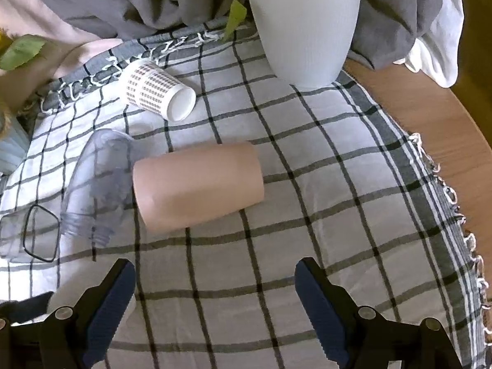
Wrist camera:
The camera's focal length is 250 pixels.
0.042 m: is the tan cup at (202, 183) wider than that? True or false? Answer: True
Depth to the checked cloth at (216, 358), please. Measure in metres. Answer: Approx. 0.188 m
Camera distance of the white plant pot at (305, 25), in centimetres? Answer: Approx. 21.1 cm
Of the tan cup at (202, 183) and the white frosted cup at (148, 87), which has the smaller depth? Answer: The tan cup
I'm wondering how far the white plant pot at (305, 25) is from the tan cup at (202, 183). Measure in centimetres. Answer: Approx. 19.9 cm
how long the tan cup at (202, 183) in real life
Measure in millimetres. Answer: Approx. 104 mm
